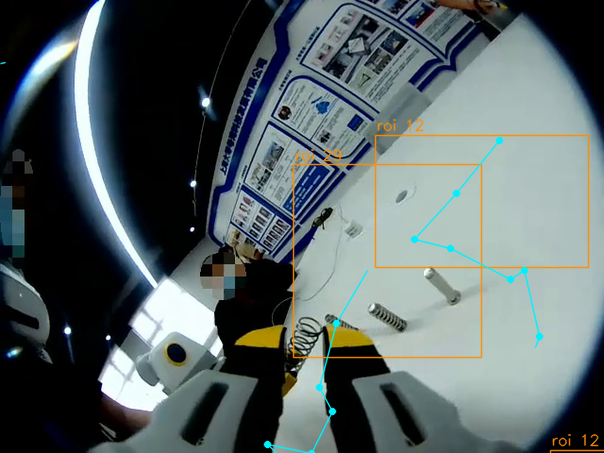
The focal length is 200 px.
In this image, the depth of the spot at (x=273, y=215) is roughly 3.3 m.
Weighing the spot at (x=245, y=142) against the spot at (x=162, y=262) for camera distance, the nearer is the spot at (x=245, y=142).
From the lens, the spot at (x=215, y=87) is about 2.0 m away.
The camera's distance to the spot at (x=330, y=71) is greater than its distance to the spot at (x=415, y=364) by 1.4 m.
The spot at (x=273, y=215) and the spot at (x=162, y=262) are 3.1 m apart.
